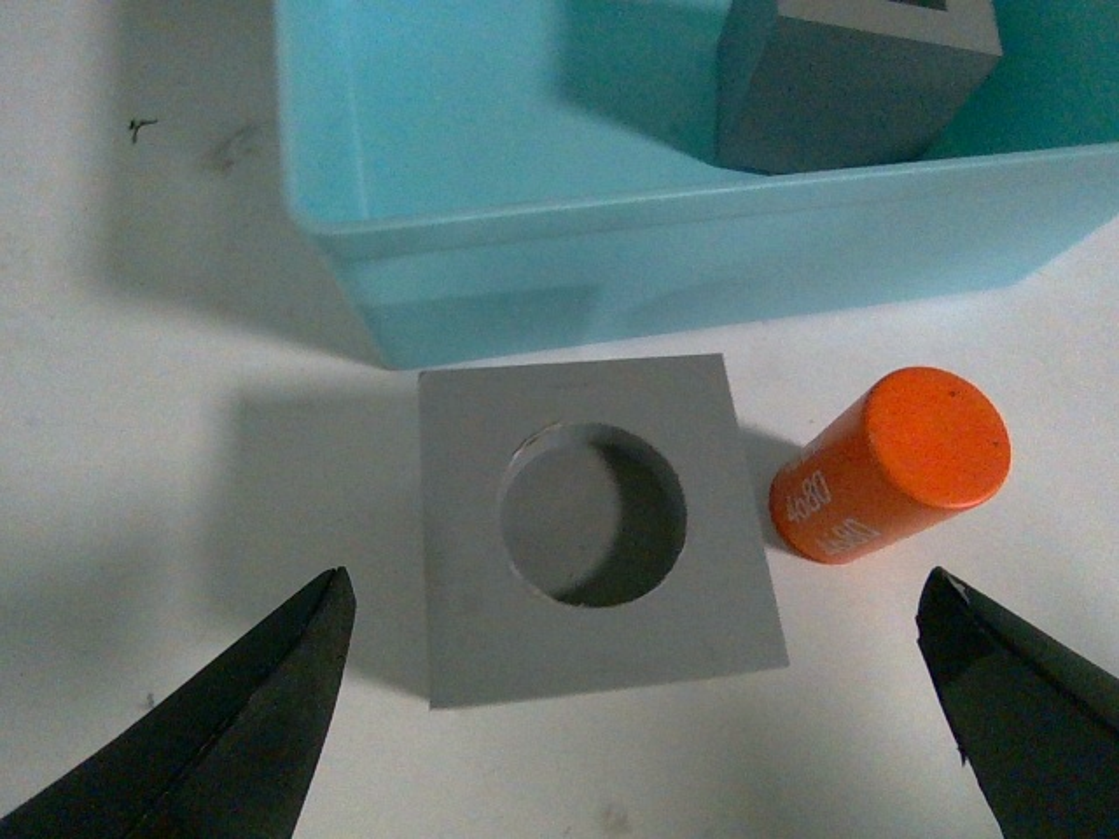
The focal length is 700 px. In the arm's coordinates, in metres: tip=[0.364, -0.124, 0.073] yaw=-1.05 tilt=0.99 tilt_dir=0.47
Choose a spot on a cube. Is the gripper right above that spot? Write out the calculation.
Cube: at (595, 526)
Spot straight below the gripper: (562, 657)
Error right in the image ≈ 0.011 m
Error up in the image ≈ 0.039 m
Image right, in the arm's axes = (cos(yaw), sin(yaw)) = (cos(-1.05), sin(-1.05)) = (0.498, -0.867)
Image up, in the arm's axes = (-sin(yaw), cos(yaw)) = (0.867, 0.498)
Move = error right × image right + error up × image up = 0.011 × (0.498, -0.867) + 0.039 × (0.867, 0.498) = (0.039, 0.010) m
Target = tip + move = (0.364, -0.124) + (0.039, 0.010) = (0.403, -0.114) m
Distance to move = √(0.039² + 0.010²) = 0.040 m
Lined up (within 0.02 m)? 0.040 ≥ 0.02, so no
